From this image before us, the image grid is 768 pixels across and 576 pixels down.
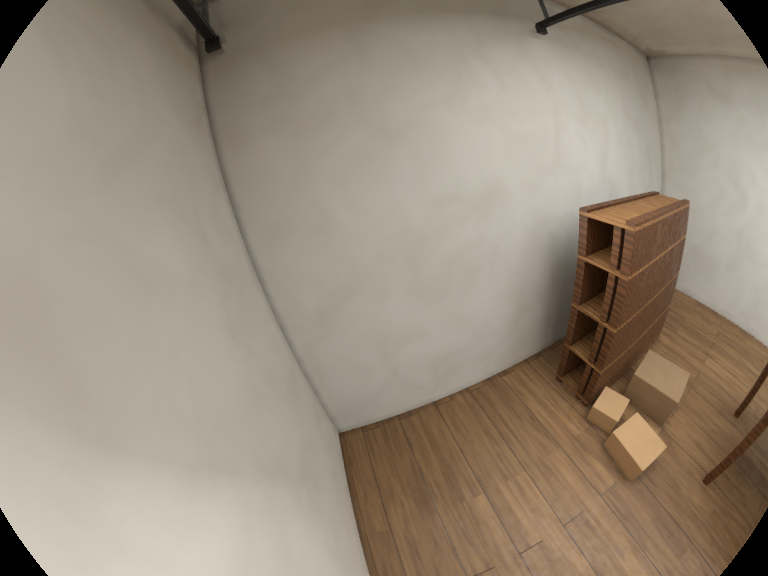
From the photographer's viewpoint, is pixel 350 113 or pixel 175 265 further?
pixel 350 113

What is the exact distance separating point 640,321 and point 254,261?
2300 mm

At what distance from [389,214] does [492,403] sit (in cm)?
145.4

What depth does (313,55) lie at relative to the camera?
0.834m

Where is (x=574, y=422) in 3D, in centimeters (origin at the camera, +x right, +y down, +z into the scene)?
(126.0, 89.0, 129.1)

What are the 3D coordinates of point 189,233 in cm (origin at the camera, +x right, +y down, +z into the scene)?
(-56.0, -15.7, 61.5)

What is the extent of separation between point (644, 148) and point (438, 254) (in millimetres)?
2630

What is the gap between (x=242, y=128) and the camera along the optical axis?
2.943 ft

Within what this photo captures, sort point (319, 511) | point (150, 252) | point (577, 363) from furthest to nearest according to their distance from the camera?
1. point (577, 363)
2. point (319, 511)
3. point (150, 252)

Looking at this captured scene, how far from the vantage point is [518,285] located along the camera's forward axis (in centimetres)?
160.1

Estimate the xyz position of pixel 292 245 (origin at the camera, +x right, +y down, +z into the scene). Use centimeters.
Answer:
(-42.0, -19.5, 116.4)

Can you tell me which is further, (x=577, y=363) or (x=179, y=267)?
(x=577, y=363)

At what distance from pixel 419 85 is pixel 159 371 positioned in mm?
1412

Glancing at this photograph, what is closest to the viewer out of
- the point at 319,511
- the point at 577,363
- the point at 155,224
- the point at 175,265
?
the point at 155,224

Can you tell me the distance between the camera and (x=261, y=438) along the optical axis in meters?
0.665

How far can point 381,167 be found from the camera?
3.691ft

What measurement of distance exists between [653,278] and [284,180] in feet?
6.919

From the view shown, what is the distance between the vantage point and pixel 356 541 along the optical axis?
93.3 centimetres

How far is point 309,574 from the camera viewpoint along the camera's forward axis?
0.434 m

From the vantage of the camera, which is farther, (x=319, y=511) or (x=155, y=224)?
(x=319, y=511)

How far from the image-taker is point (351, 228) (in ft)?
3.951

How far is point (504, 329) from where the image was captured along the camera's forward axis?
172.2cm

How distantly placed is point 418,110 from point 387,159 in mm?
293
